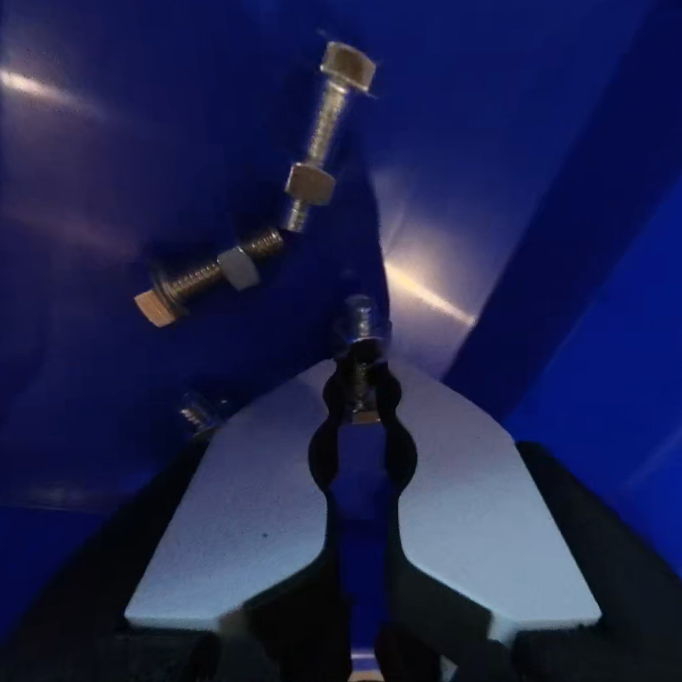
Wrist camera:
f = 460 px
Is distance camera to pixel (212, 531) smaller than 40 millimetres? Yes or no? no
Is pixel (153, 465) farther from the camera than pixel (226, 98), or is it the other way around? pixel (153, 465)
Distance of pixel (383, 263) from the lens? approx. 137 millimetres
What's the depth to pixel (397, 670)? approx. 125 millimetres
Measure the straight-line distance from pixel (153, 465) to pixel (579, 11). approx. 172 millimetres
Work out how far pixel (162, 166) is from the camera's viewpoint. approx. 117 millimetres
